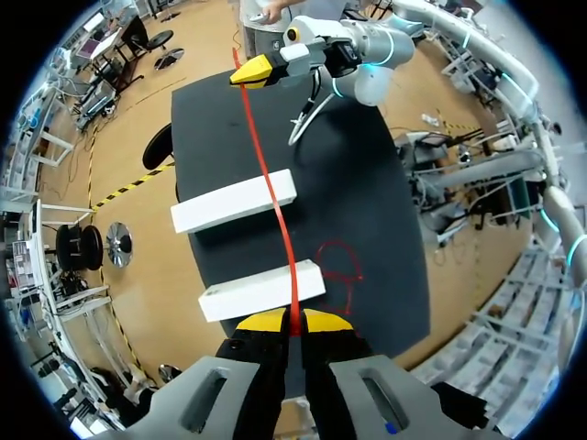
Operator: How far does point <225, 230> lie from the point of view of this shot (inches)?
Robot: around 19.2 inches
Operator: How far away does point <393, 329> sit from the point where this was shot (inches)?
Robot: around 21.5 inches
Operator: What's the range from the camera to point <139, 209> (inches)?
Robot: around 44.7 inches
